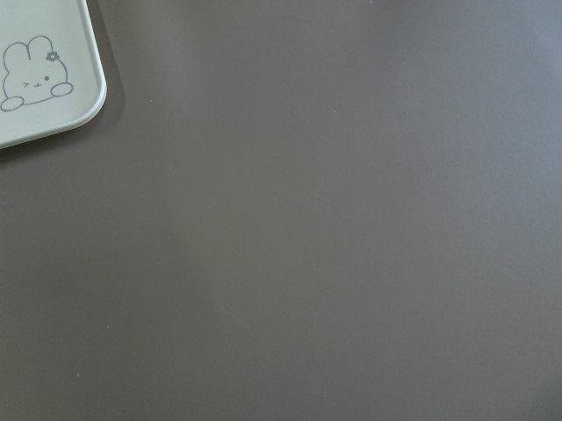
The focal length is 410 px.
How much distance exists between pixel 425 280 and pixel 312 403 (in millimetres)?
120

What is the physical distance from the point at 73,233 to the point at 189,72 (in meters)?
0.159

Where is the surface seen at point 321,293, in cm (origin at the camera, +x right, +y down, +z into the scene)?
(3.0, 5.9, 29.9)

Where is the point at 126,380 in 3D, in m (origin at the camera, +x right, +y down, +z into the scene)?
(-0.108, 0.116, 0.284)

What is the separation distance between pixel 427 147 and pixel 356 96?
0.071m

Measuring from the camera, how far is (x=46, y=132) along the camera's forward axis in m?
0.314

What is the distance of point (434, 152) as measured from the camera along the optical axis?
0.326 metres

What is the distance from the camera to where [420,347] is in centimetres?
29.1

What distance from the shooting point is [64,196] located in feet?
1.030

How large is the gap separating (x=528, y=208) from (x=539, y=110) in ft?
0.285

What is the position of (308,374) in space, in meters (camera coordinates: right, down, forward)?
(0.019, 0.113, 0.286)

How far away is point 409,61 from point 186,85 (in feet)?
0.617

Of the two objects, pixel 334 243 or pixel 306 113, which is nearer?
pixel 334 243

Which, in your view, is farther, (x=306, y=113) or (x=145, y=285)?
(x=306, y=113)

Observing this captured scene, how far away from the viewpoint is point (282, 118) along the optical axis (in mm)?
331

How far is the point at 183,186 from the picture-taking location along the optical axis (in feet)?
1.040

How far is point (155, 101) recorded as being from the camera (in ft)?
1.094

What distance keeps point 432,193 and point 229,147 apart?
6.42 inches

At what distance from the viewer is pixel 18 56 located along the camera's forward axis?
340 mm

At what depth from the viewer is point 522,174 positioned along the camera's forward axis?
0.323m

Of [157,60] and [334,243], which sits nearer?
[334,243]
